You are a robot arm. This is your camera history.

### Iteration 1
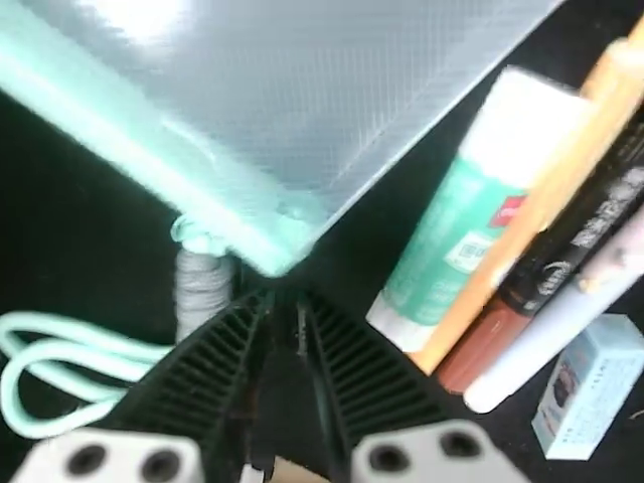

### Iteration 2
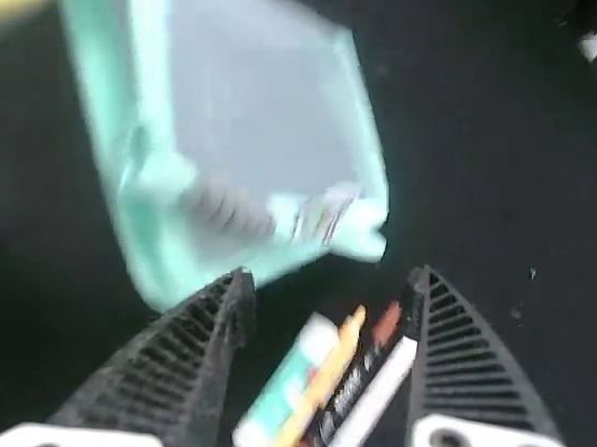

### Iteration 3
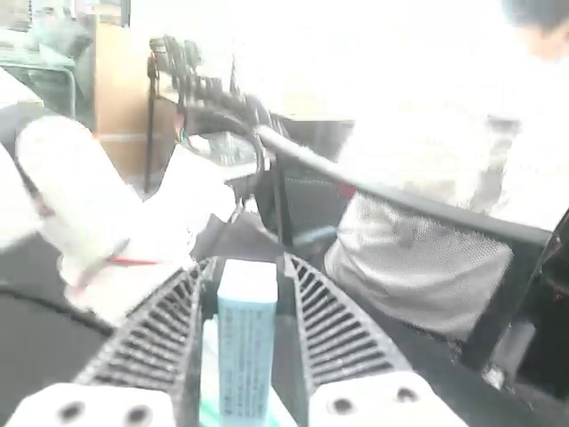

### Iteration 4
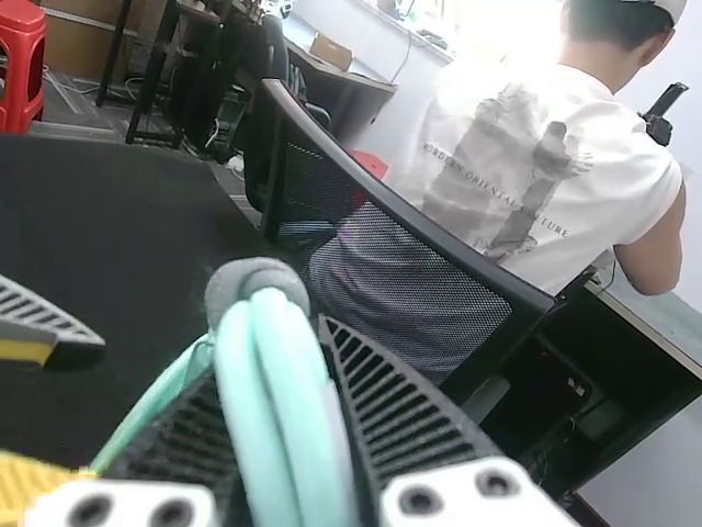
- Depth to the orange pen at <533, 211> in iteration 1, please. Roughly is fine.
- 107 millimeters
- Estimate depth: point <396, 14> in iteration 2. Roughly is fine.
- 350 millimeters
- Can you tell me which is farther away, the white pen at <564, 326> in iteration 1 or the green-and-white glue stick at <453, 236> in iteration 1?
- the white pen
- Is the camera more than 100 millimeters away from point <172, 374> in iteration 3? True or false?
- false
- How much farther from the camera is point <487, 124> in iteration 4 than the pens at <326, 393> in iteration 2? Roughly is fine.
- 387 millimeters
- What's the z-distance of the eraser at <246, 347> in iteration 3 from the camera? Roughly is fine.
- 131 millimeters
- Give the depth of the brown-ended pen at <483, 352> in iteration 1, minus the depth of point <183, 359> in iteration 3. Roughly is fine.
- 47 millimeters
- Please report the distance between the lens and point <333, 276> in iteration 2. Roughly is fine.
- 303 millimeters
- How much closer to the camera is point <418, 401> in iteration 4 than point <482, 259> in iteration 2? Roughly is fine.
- 232 millimeters
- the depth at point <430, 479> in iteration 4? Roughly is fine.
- 77 millimeters
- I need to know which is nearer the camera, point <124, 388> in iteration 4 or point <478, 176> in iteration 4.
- point <124, 388> in iteration 4
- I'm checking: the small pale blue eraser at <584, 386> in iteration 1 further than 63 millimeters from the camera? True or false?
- true
